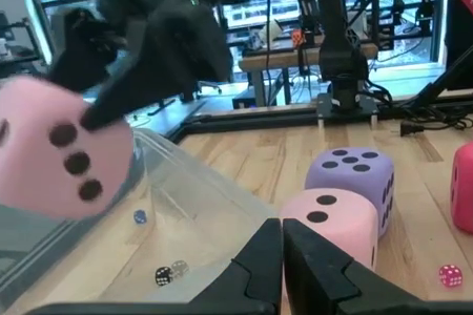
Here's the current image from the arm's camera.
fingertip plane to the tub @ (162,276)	19.7 centimetres
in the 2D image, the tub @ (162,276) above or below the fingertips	Below
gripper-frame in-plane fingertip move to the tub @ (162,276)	Left 10.5 centimetres, down 16.5 centimetres
